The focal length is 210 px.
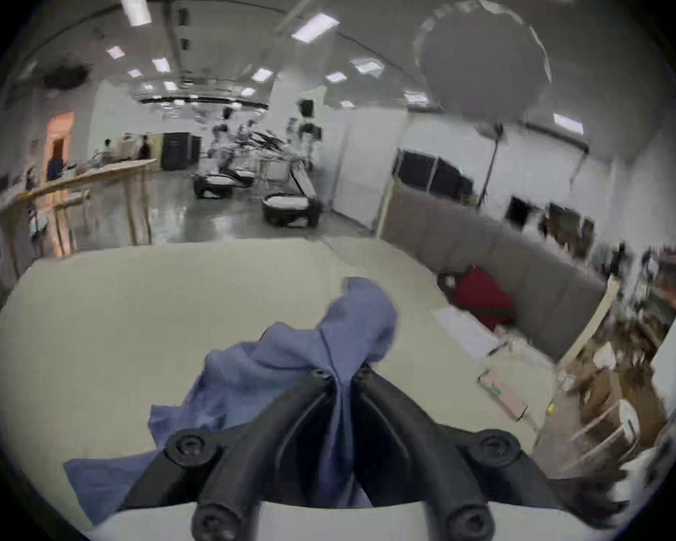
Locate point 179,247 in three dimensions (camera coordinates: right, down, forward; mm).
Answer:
(-626, -88, 689)

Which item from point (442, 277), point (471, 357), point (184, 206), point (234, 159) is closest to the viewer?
point (471, 357)

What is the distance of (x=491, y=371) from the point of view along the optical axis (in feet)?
1.514

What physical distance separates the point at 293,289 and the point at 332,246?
427 mm

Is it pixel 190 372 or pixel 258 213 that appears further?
pixel 258 213

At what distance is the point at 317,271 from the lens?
77.3cm

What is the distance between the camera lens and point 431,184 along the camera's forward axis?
3.654 meters

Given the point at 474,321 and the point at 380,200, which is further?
the point at 380,200

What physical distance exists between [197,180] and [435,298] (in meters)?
3.474

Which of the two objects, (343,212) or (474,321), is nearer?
(474,321)

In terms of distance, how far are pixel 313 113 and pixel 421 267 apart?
2113 mm

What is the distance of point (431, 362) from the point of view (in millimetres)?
475

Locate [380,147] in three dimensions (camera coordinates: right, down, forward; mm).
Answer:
(555, -1607, 2438)

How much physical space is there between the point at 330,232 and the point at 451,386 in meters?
2.354

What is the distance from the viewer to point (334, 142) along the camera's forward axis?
9.937ft

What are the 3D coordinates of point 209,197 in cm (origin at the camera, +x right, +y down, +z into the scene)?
(-213.5, -118.7, 296.9)

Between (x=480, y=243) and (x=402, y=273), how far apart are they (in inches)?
14.23

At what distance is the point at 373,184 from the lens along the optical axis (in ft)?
8.663

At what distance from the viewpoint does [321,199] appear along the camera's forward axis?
135.49 inches

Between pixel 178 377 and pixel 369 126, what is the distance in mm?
3201

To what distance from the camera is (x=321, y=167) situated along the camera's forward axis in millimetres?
3328

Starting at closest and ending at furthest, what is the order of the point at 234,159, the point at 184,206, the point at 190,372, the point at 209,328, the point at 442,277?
the point at 190,372, the point at 209,328, the point at 442,277, the point at 184,206, the point at 234,159

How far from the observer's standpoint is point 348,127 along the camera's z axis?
276.7 cm
